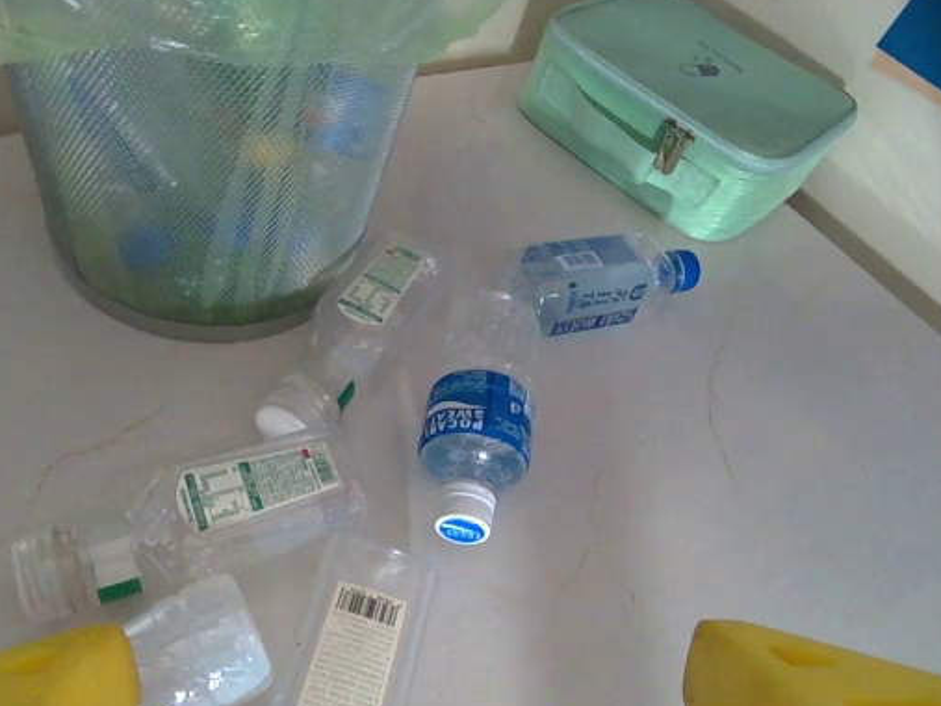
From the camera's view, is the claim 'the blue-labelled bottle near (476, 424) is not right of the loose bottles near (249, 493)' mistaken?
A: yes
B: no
A: yes
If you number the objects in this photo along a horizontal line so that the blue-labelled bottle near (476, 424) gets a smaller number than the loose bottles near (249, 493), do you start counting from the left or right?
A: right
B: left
A: right
